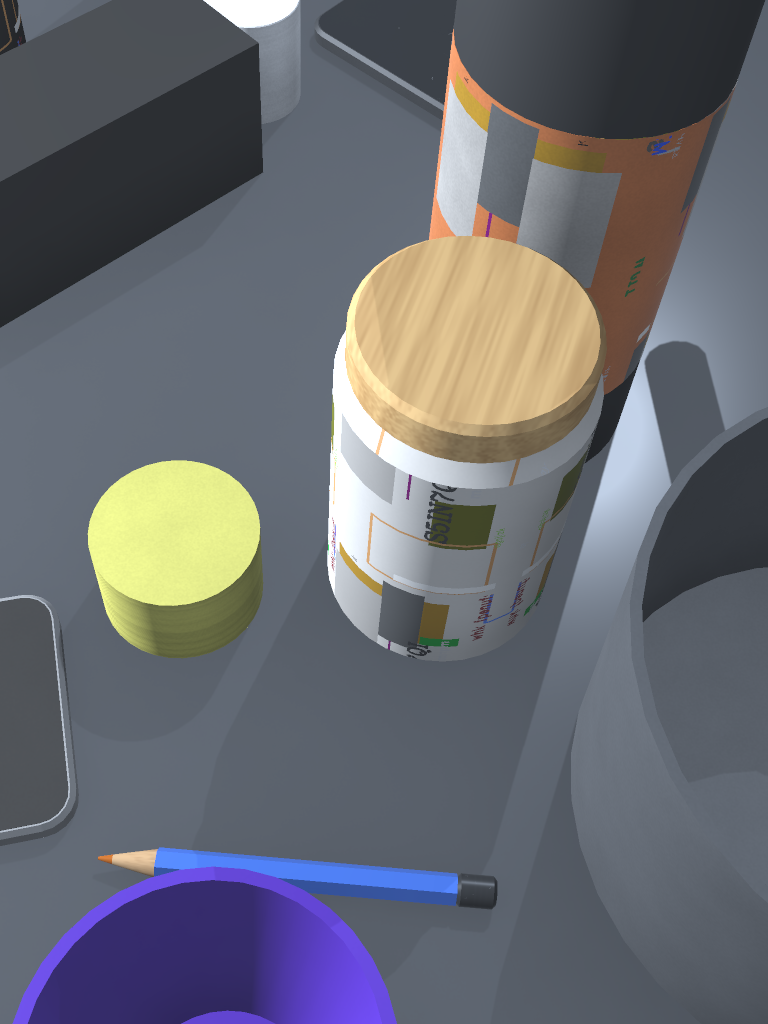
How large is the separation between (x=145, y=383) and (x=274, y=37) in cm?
15.2

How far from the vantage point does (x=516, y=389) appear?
307 mm

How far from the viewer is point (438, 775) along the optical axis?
0.383 meters

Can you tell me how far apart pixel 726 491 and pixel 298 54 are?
0.891 feet

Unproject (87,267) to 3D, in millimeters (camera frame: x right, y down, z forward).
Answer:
(-111, -92, 478)

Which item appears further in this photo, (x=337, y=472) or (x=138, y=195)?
(x=138, y=195)

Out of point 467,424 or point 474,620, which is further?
point 474,620

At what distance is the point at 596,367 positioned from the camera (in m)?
0.313

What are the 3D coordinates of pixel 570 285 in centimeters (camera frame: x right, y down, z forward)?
(4.8, -5.8, 32.6)

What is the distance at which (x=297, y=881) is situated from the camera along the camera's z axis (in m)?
0.355

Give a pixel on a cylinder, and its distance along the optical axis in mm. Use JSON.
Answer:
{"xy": [178, 558], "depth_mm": 378}

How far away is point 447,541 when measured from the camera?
0.336 metres

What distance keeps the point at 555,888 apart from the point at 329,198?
0.284 m

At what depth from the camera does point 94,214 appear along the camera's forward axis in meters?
0.462

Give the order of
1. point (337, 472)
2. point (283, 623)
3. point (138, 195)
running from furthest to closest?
point (138, 195) > point (283, 623) > point (337, 472)

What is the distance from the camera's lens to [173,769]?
1.244 ft

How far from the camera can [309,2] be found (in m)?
0.577

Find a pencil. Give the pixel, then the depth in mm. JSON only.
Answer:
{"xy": [327, 876], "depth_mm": 356}

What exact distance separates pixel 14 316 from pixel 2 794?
0.610ft
